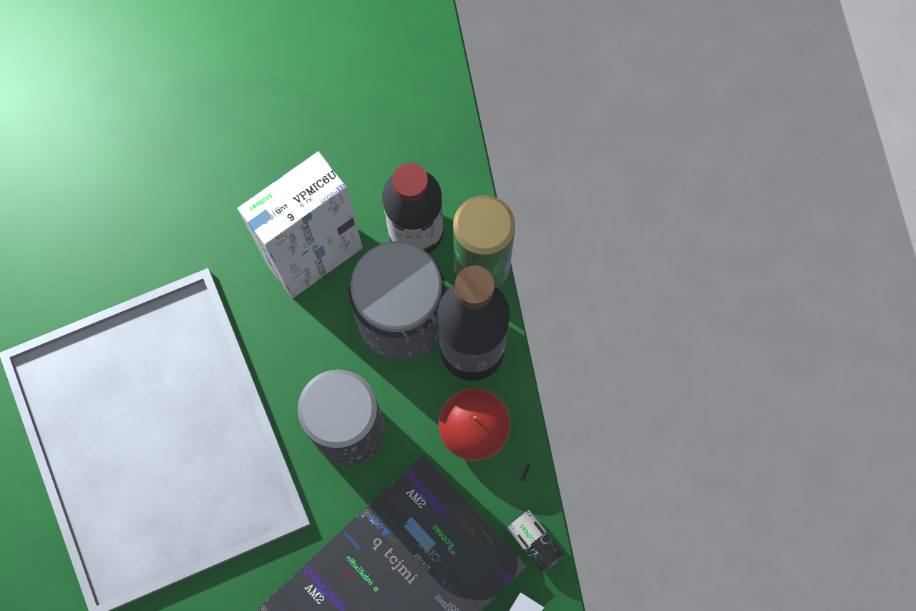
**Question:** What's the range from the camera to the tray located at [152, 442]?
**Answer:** approximately 117.7 cm

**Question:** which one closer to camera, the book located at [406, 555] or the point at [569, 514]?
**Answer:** the book located at [406, 555]

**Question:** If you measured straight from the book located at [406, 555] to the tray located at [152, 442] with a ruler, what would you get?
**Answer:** approximately 25.7 cm

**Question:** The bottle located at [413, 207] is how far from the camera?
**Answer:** approximately 111.0 cm

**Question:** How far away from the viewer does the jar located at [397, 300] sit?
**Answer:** approximately 108.7 cm

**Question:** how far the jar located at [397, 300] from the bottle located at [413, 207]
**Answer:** approximately 8.4 cm

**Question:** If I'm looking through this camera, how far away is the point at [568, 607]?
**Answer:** approximately 114.2 cm

